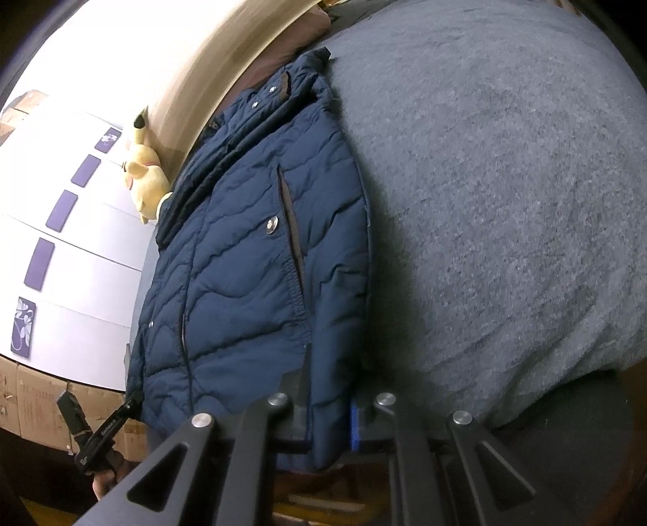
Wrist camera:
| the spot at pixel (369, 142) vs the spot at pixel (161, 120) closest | The spot at pixel (369, 142). |
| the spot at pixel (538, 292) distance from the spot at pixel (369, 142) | 168 mm. |
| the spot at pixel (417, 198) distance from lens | 140 mm. |
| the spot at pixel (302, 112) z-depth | 235 mm. |
